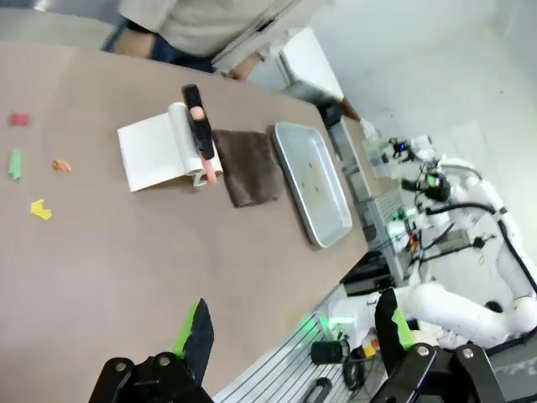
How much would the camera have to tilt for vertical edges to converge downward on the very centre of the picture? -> 56°.
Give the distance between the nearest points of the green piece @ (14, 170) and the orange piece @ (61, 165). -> 4.6cm.
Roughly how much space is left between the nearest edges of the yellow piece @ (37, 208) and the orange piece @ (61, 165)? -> 4.7cm.
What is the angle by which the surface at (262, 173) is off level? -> 6°.
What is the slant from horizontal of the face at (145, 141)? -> 48°.
